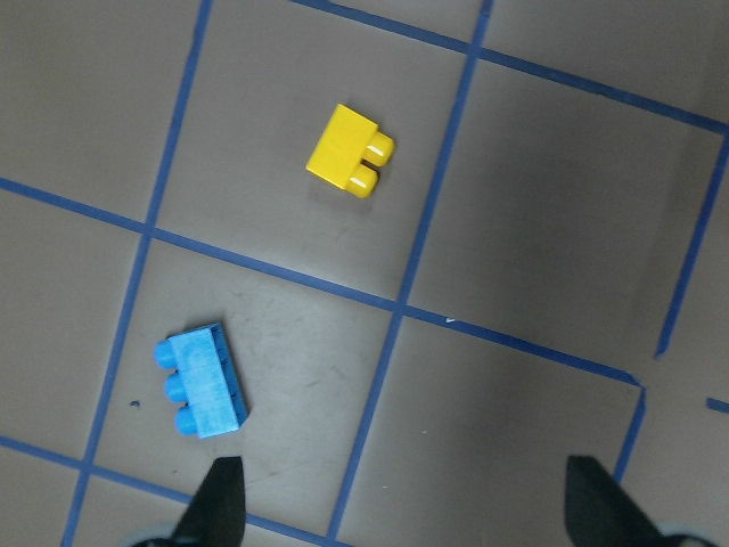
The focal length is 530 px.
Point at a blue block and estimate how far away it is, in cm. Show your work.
Location: (203, 382)
Endpoints: (185, 333), (216, 434)
Size in the image = sqrt((216 - 185)**2 + (434 - 333)**2) = 106 px
Actual size ~ 9.3 cm
Depth = focal length * actual size / size in the image = 530 * 9.3 / 106 = 46.5 cm
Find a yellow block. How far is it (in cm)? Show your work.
Location: (350, 139)
Endpoints: (335, 185), (369, 119)
Size in the image = sqrt((369 - 335)**2 + (185 - 119)**2) = 74 px
Actual size ~ 6.2 cm
Depth = focal length * actual size / size in the image = 530 * 6.2 / 74 = 44.4 cm
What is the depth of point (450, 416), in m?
0.493
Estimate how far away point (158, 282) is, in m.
0.488
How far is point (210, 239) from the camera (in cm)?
48.5
